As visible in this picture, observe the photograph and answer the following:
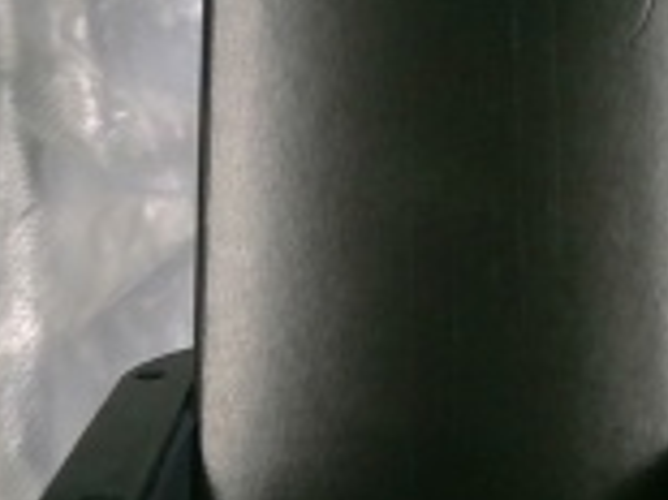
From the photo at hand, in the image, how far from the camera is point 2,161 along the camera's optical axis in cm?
16.1

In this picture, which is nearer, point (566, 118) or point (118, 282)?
point (566, 118)

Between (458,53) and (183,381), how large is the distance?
0.04 metres

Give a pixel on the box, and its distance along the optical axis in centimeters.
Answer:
[446, 329], 8.8 centimeters

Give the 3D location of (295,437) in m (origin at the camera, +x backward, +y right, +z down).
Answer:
(-0.085, -0.003, 0.017)

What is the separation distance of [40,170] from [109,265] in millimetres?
20

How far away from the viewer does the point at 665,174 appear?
0.09m

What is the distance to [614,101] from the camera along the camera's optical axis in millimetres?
95

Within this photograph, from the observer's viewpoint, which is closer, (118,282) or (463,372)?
(463,372)

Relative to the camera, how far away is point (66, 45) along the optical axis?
17.0 cm

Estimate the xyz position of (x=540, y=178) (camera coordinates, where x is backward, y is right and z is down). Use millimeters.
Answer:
(-92, 20, -7)

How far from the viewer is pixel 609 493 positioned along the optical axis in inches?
3.25

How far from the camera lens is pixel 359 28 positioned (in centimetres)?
9.8

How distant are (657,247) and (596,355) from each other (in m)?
0.01

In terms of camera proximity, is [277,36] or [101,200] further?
[101,200]

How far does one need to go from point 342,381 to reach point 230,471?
0.043ft

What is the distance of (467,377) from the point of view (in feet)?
0.28

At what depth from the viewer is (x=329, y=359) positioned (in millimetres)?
87
